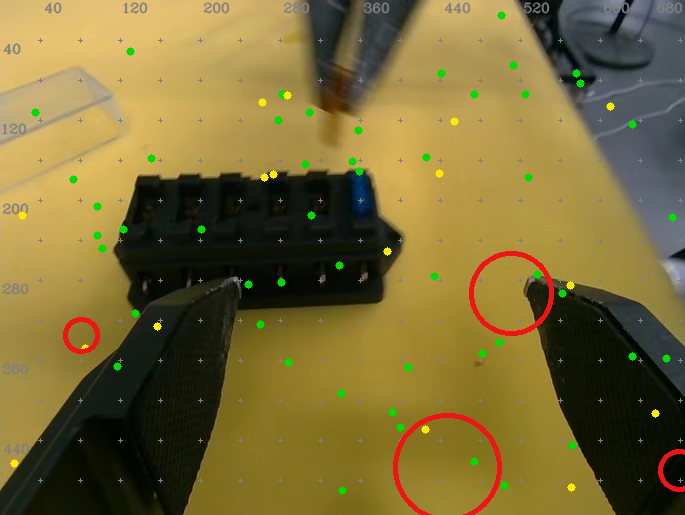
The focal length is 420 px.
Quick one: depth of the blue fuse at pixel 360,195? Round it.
15 centimetres
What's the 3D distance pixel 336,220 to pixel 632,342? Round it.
10 centimetres
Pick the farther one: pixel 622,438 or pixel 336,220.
Pixel 336,220
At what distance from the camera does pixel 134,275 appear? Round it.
14 centimetres
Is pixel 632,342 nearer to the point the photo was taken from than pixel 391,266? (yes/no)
Yes
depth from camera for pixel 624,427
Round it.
7 centimetres
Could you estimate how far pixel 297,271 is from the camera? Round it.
15 centimetres
